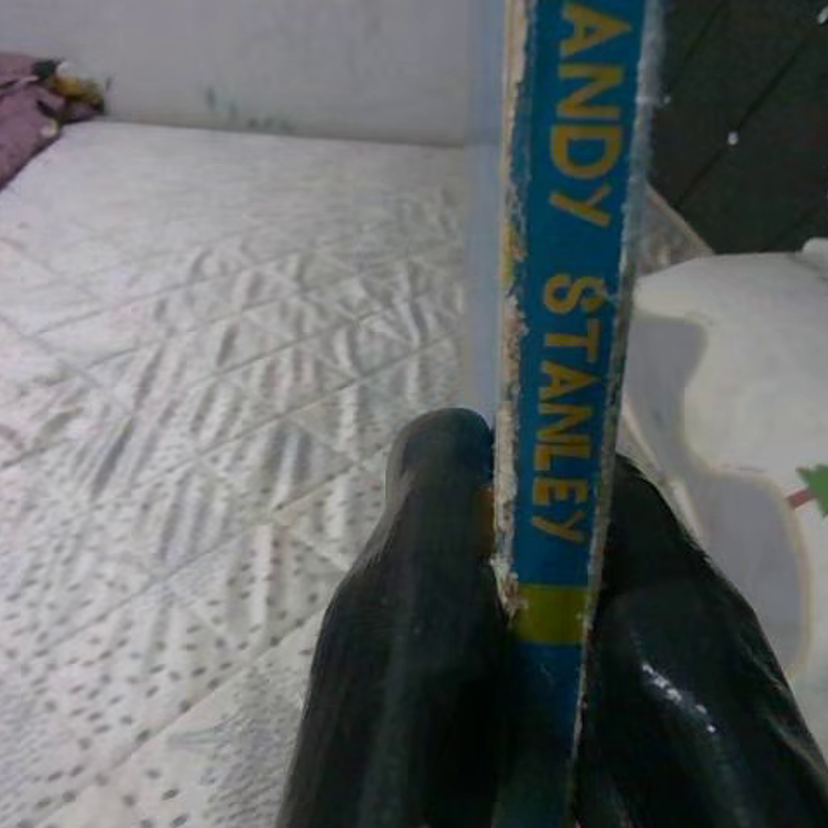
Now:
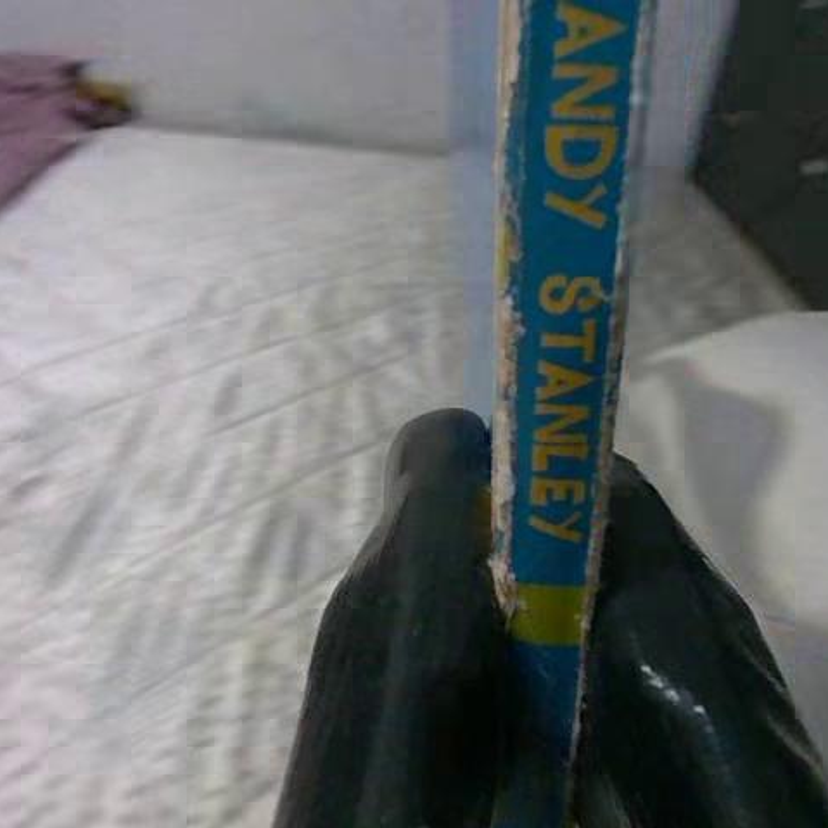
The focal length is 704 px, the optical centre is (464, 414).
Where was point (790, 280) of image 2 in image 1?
[715, 241]
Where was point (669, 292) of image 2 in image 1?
hidden
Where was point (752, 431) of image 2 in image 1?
[677, 343]
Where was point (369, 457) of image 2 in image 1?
[355, 389]
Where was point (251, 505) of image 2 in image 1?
[260, 426]
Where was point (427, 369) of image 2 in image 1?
[400, 320]
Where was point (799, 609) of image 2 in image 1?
[714, 466]
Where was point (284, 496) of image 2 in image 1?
[287, 419]
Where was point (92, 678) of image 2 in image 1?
[143, 555]
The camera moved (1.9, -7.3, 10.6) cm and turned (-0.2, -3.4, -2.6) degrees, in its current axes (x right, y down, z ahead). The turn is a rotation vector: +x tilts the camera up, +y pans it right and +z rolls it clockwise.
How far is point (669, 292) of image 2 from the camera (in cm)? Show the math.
Same point in image 1: hidden, so can't triangulate
Depth ≈ 97.5 cm
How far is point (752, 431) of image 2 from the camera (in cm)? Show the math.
Same point in image 1: (677, 343)
Lens distortion: small
Without the rotation = (677, 343) rotated by (0.2, 3.4, 2.6) degrees = (727, 350)
Parallax in y = 350 - 431 = -81 px
Pixels from centre = 350 - 414 = -64 px
Depth = (focal length · move down - pixels from centre · move ahead) / parallax = (704 · (-7.3) - (-64) · 10.6) / (-81) = (-5139.2 - (-678.4)) / (-81) = -4460.8 / (-81) = 55.1 cm
